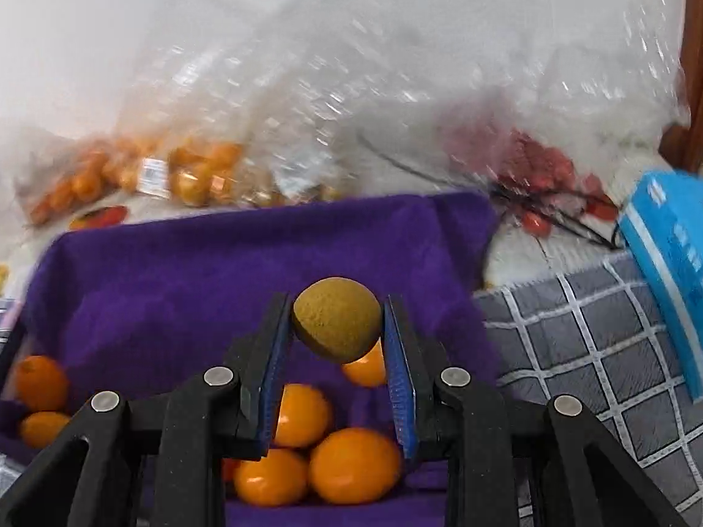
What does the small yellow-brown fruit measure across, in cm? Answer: 2.7
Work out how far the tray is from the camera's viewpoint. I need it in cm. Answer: 27.3
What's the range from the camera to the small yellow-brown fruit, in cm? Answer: 10.4
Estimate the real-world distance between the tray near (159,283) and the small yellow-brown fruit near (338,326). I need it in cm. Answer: 22.2
